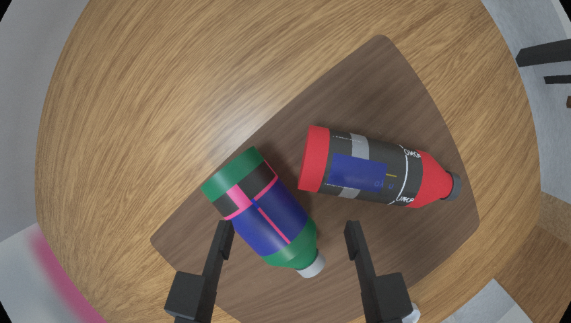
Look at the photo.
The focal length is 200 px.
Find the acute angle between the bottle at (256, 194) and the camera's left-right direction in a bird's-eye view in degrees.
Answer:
52°
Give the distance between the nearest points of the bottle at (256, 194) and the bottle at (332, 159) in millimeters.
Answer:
8 mm
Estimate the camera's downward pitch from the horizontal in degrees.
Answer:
78°
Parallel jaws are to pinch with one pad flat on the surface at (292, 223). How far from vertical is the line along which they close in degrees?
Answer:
47°
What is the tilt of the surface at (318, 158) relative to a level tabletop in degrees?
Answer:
12°
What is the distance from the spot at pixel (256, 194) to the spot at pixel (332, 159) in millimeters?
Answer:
60 mm
